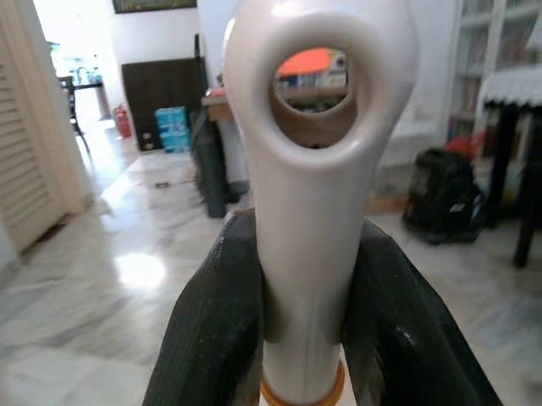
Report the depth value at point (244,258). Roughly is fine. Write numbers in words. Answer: Three inches.
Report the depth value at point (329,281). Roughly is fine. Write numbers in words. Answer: Three inches.
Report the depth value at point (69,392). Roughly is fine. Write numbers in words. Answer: Thirty-seven inches.
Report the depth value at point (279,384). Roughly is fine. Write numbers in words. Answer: Four inches.
